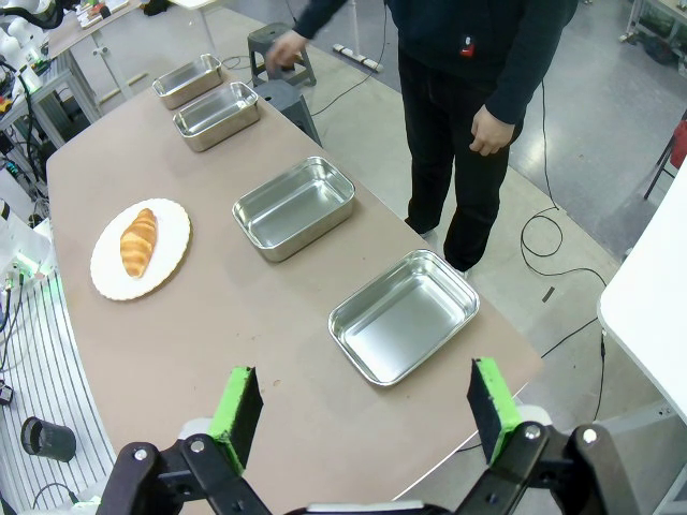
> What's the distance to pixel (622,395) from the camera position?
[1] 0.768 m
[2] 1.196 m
[2]
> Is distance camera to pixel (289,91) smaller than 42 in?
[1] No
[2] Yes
[1]
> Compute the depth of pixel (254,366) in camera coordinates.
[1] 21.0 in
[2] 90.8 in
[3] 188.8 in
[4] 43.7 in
[1]
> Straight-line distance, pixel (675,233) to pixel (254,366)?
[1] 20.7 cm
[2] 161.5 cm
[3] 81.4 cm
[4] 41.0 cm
[3]
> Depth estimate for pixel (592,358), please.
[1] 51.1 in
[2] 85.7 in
[1]
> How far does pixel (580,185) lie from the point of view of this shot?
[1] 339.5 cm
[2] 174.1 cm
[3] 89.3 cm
[2]
